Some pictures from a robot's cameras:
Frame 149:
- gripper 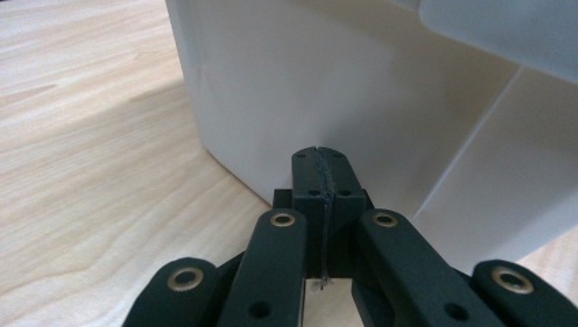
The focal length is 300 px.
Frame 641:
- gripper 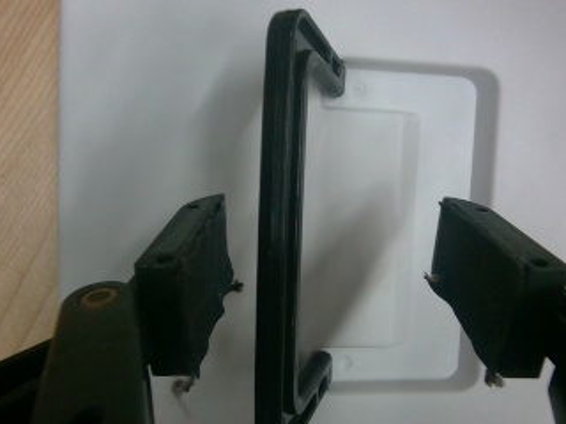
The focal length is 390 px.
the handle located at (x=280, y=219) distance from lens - 7 centimeters
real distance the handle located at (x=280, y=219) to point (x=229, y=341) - 9 centimeters
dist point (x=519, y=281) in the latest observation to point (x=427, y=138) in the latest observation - 9 centimeters
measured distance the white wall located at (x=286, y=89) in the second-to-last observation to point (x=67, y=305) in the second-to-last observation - 13 centimeters
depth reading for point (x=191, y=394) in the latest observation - 15 centimeters
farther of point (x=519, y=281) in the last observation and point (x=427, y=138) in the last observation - Point (x=427, y=138) in the last observation
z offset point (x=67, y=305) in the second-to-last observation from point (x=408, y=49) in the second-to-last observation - 6 centimeters
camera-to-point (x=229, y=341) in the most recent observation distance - 15 centimeters
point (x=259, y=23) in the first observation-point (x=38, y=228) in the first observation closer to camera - Point (x=259, y=23) in the first observation
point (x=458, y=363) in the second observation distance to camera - 15 centimeters
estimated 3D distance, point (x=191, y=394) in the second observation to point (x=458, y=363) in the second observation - 11 centimeters
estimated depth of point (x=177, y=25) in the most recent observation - 14 centimeters
